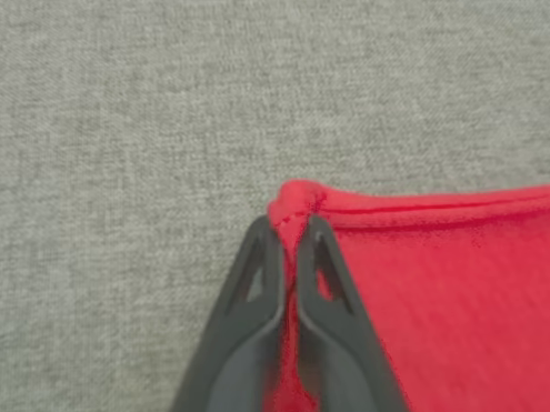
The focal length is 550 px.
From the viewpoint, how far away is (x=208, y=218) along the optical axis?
0.365 ft

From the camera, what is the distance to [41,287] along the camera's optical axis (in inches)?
4.07

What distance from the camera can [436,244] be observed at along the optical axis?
0.112 metres

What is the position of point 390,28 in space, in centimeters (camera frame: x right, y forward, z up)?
(3.0, 14.1, 4.6)

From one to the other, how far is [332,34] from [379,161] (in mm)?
40

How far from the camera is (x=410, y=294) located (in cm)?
10.5

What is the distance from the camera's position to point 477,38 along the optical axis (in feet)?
0.460

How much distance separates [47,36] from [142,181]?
53 millimetres

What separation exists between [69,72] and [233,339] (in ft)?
0.284

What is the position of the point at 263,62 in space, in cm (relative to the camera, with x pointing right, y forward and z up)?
(-0.3, 13.3, 3.5)

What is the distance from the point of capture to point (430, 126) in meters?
0.125

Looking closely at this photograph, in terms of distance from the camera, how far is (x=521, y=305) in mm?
105

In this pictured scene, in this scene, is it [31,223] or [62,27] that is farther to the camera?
[62,27]

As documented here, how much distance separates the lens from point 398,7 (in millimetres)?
145

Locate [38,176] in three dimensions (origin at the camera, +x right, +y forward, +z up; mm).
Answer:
(-51, 116, 6)

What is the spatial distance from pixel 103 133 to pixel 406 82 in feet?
0.236

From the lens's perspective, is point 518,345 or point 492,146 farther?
point 492,146

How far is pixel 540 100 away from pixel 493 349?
2.53 inches

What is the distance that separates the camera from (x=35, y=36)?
5.37 inches

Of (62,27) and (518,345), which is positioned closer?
(518,345)

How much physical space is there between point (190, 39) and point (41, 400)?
0.090 meters
